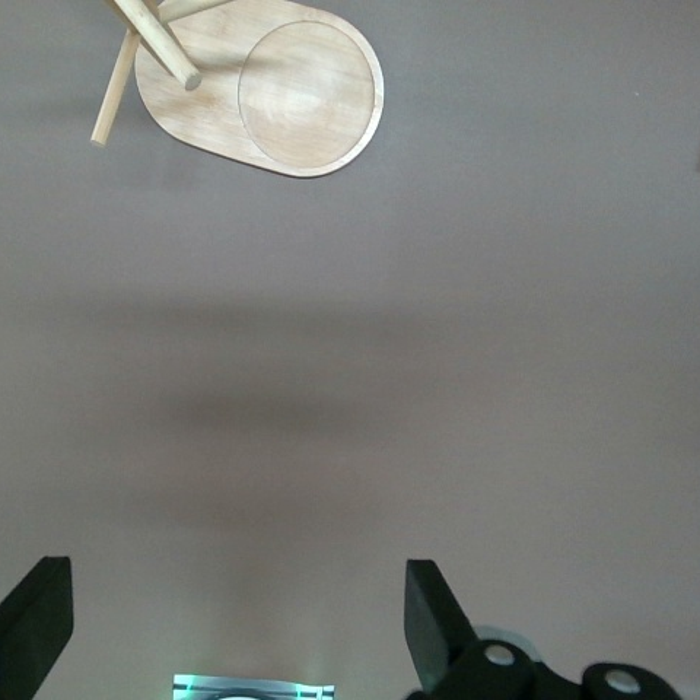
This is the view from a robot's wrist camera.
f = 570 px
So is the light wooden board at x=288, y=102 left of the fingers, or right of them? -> Right.
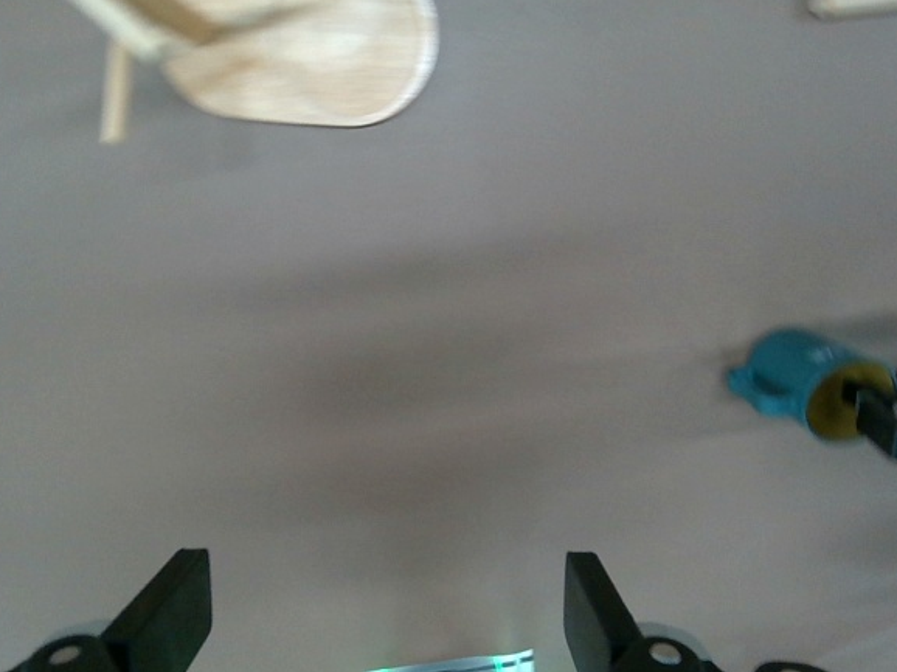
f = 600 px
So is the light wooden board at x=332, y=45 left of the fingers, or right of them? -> Left.
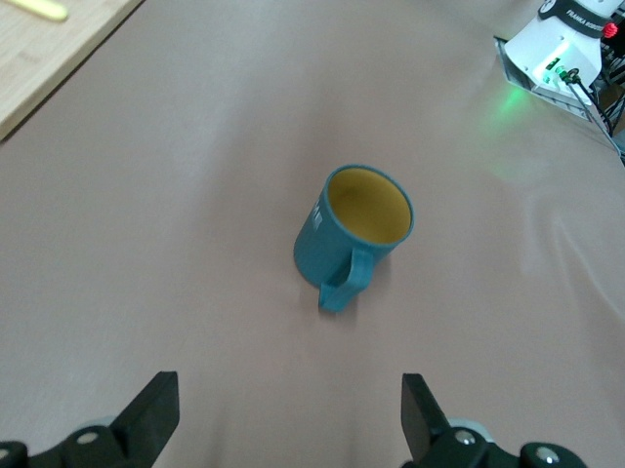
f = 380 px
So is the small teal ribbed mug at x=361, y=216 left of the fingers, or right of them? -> Right.
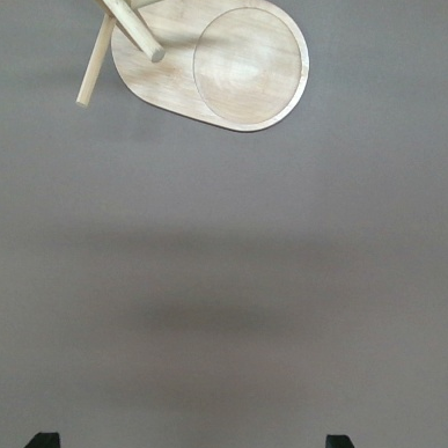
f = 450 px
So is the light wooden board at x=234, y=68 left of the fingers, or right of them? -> Right.
